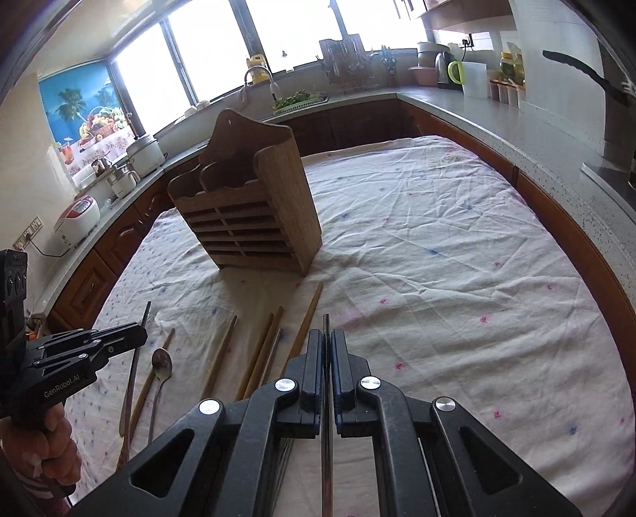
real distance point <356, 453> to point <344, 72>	165.0 cm
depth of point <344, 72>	110.3 cm
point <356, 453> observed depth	13.2 cm
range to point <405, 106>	84.2 cm
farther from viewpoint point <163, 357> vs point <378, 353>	point <163, 357>
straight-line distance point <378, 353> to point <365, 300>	5.5 cm
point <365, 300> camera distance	22.2 cm
